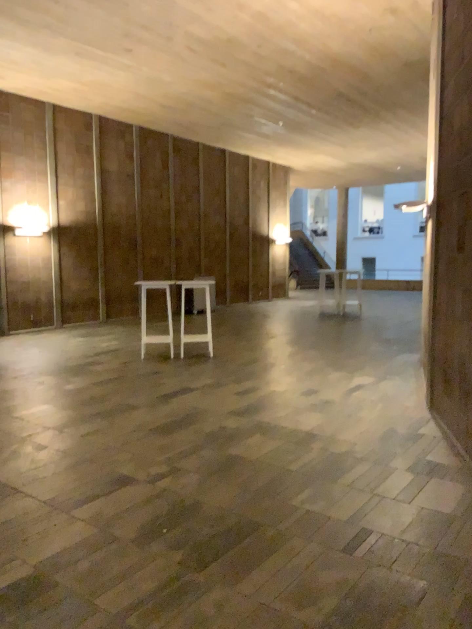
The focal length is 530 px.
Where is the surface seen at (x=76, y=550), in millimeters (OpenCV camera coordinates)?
(-855, 1265, 2803)

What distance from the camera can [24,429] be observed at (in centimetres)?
470

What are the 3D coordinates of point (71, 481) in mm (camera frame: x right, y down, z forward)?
(-1144, 1167, 3639)

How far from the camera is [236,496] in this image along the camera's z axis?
341 cm

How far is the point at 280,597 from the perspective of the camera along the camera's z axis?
95.4 inches

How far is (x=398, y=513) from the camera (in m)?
3.18

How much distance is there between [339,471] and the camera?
3.78 meters

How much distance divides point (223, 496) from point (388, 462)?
132 cm

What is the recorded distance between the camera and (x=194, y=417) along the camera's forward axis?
4984 mm

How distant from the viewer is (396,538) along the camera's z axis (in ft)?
9.55

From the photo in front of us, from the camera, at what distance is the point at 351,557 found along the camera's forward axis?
273cm

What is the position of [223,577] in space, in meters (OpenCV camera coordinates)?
(-0.06, 1.29, 2.57)

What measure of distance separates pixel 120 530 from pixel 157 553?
1.07ft

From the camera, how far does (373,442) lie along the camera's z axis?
14.2ft
